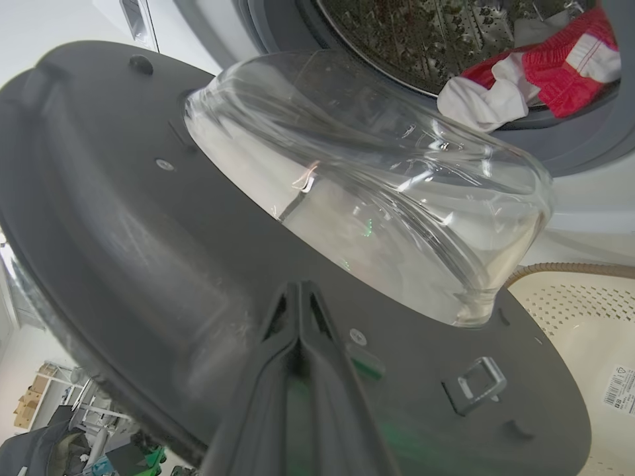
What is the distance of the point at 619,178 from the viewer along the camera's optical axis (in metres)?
0.286

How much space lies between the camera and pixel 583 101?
315mm

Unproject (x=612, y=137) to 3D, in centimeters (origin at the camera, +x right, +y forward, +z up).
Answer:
(24.2, 27.9, 8.2)

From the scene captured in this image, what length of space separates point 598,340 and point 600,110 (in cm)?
37.4

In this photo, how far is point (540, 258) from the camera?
48.2 cm

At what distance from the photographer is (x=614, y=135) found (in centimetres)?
27.6

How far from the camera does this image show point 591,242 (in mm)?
381

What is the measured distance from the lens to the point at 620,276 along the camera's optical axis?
0.392 m

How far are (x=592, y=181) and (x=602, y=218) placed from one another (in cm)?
5.8

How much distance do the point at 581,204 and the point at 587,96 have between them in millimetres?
102

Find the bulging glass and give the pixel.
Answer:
(395, 217)

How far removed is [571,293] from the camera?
47.0cm

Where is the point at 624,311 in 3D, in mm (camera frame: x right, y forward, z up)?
(398, 442, -96)

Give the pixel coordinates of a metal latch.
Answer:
(473, 387)

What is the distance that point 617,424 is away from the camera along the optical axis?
441 mm
